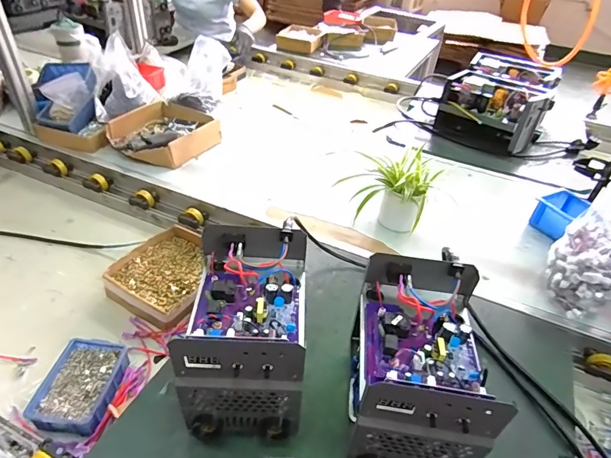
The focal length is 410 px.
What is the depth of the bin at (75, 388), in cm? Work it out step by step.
Opposite edges: (106, 341), (51, 431)
Real size ≈ 17.2 cm
Size in pixels = √((106 − 51)² + (431 − 341)²) = 105 px
Distance = focal length × real size ÷ size in pixels = 410 × 17.2 ÷ 105 = 67.2 cm
